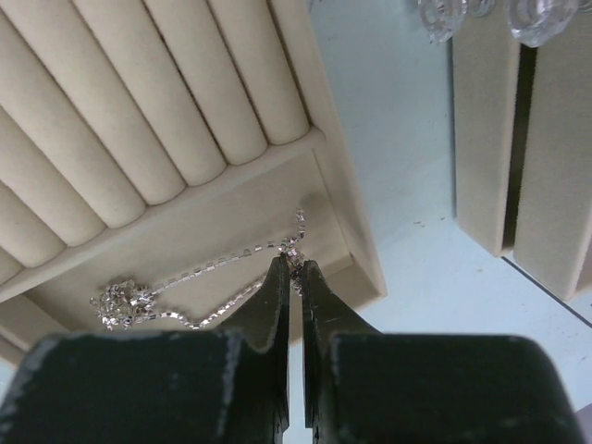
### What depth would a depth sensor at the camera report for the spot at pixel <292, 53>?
10.9 cm.

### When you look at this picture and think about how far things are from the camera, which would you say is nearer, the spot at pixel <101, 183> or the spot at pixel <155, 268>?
The spot at pixel <101, 183>.

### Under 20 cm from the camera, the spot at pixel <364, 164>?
Yes.

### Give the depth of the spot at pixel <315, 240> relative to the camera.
16.7 cm.

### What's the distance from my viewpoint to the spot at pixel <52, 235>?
11.6 cm.

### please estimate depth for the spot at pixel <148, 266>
14.5 cm.

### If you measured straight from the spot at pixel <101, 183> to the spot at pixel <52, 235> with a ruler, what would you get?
2.5 cm.

